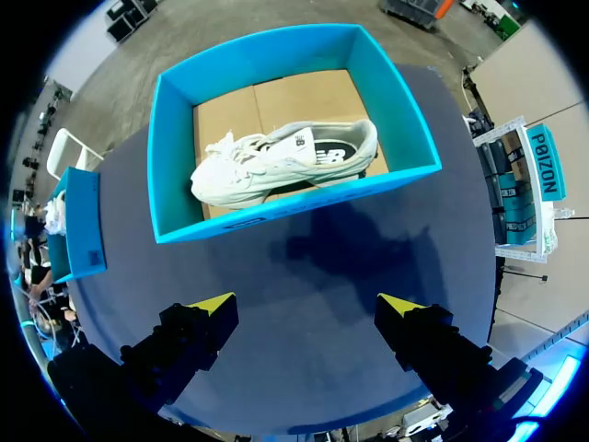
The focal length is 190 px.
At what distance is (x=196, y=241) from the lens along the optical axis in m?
0.33

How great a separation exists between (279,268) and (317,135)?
227 millimetres

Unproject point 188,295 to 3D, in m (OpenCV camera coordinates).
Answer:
(-0.244, 0.141, 0.326)

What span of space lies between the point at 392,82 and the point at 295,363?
21.23 inches

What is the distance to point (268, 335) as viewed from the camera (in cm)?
32.9

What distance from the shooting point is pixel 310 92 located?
0.33 meters

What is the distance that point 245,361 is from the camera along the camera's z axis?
1.077 ft

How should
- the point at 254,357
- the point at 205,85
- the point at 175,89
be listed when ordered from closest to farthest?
the point at 175,89 → the point at 205,85 → the point at 254,357

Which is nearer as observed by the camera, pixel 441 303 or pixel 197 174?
pixel 197 174

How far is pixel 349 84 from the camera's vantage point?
327 mm

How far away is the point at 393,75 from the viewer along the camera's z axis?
0.661 ft

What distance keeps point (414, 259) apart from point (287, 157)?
30.1cm

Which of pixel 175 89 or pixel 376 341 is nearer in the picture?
pixel 175 89

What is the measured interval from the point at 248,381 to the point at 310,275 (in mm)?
310

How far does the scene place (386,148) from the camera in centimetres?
31.4

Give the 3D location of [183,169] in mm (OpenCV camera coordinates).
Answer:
(-212, -97, 274)

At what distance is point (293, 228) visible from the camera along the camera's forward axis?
330 millimetres
